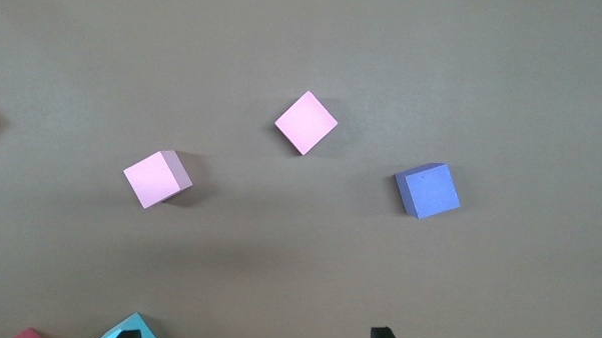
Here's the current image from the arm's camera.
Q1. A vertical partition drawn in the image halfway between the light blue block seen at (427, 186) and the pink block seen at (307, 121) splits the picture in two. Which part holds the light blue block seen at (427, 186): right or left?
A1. right

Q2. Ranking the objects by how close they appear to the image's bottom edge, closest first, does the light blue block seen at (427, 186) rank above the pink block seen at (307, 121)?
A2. yes

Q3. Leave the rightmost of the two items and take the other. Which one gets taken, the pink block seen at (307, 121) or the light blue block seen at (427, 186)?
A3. the pink block

